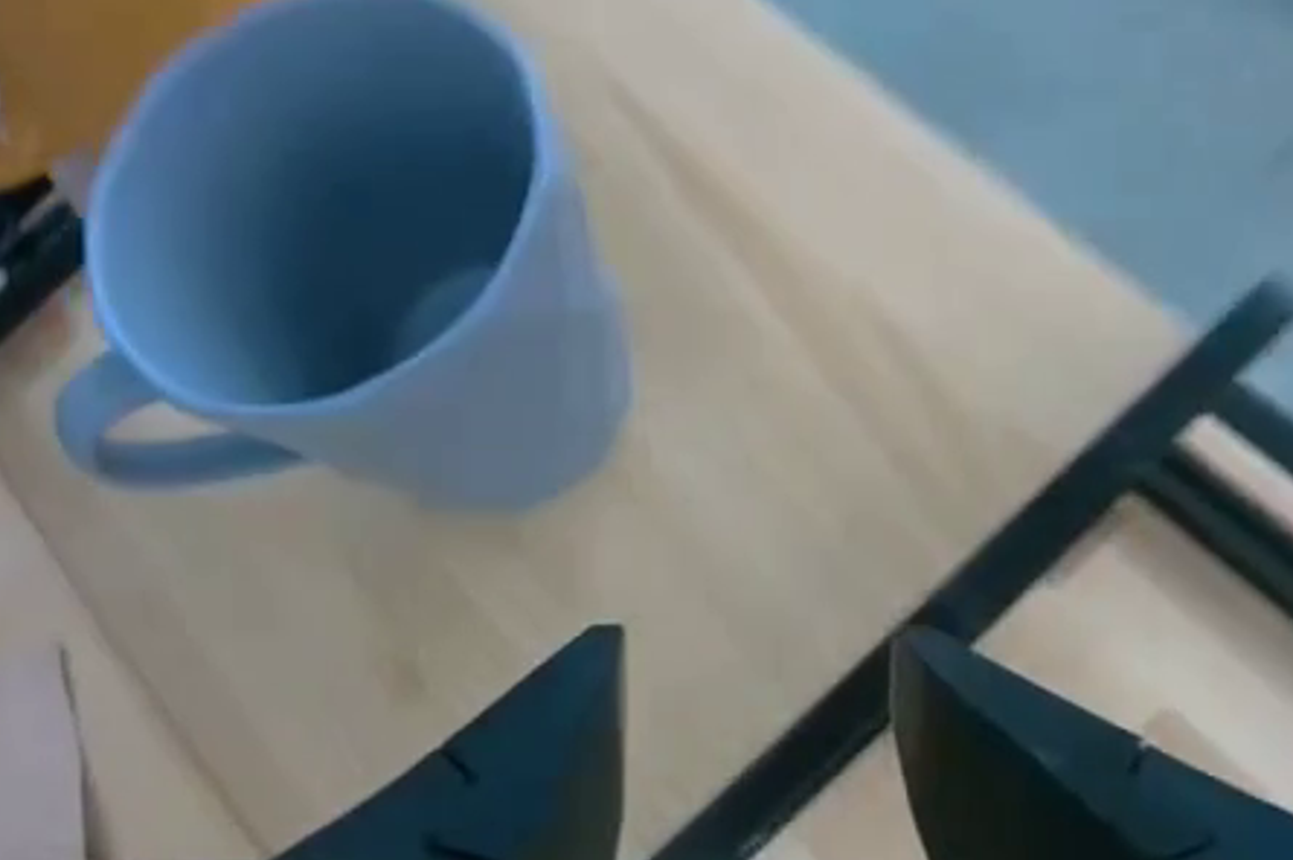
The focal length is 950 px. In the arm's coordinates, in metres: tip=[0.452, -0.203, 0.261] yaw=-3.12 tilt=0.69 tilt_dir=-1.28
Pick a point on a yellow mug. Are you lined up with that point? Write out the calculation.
Yellow mug: at (68, 42)
Going straight down, the gripper lands at: (838, 729)
Error right in the picture ≈ -0.194 m
Error up in the picture ≈ 0.177 m
Picture right, in the arm's axes = (cos(yaw), sin(yaw)) = (cos(-3.12), sin(-3.12)) = (-1.000, -0.022)
Picture up, in the arm's axes = (-sin(yaw), cos(yaw)) = (0.022, -1.000)
Move = error right · picture right + error up · picture up = -0.194 · (-1.000, -0.022) + 0.177 · (0.022, -1.000) = (0.198, -0.173) m
Target = tip + move = (0.452, -0.203) + (0.198, -0.173) = (0.650, -0.376) m
Distance to move = √(0.198² + (-0.173)²) = 0.263 m
Lined up (within 0.02 m)? 0.263 ≥ 0.02, so no
